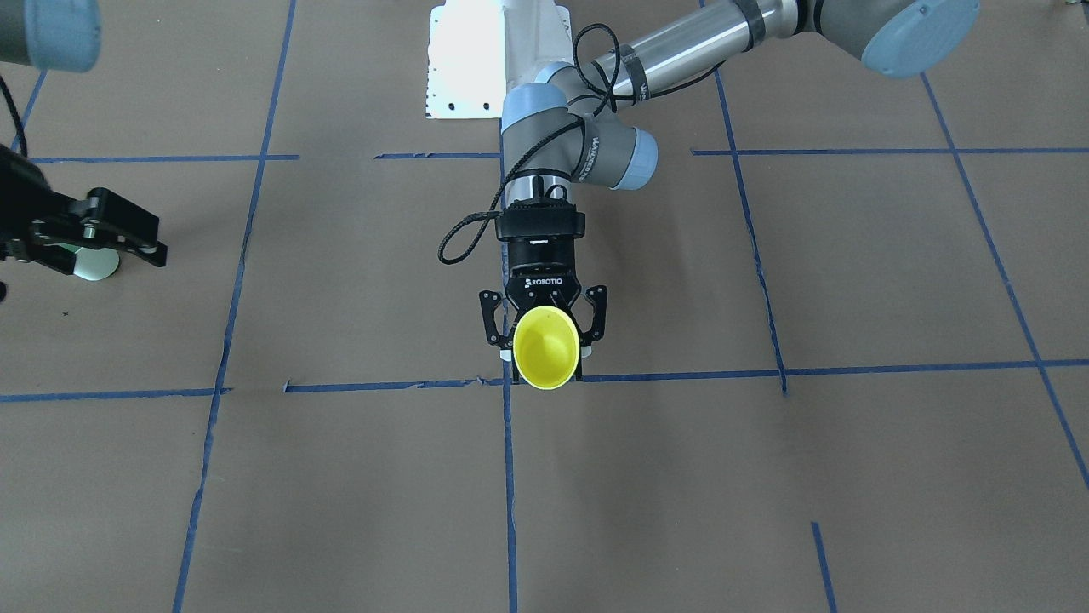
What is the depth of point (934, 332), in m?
0.894
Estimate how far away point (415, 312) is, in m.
0.876
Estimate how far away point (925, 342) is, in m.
0.887
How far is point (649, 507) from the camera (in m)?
0.775
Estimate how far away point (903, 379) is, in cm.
86.3
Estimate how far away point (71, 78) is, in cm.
101.7
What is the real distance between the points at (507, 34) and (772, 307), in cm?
59.8
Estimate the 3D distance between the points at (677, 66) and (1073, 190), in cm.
78.7
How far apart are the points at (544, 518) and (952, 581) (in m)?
0.527
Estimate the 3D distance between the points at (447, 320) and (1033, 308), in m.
0.913
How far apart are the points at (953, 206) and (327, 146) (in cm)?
105.9
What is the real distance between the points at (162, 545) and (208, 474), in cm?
9.2
